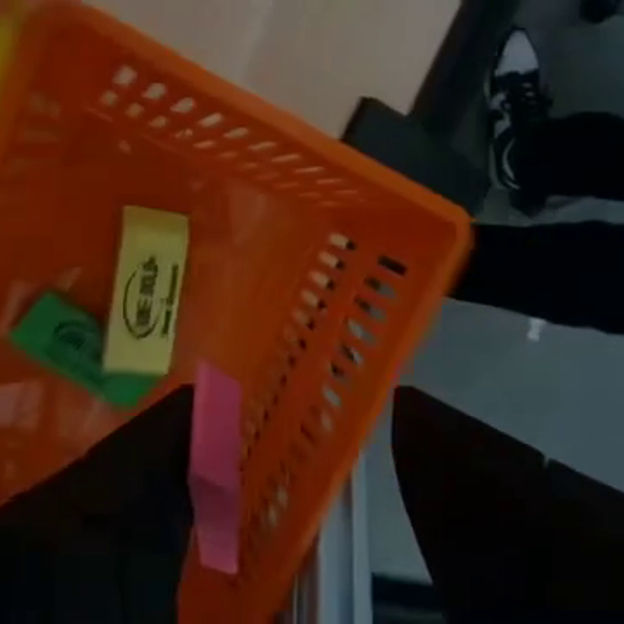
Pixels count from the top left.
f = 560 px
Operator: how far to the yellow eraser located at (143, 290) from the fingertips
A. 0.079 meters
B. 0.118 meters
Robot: A
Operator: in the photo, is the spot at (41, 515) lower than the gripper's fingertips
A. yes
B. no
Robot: A
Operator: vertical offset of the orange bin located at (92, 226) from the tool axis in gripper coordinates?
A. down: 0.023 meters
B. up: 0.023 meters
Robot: B
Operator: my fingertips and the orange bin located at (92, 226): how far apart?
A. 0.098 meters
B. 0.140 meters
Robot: A
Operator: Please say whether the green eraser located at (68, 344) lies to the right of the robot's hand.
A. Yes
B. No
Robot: B
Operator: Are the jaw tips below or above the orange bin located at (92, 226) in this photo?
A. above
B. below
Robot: B
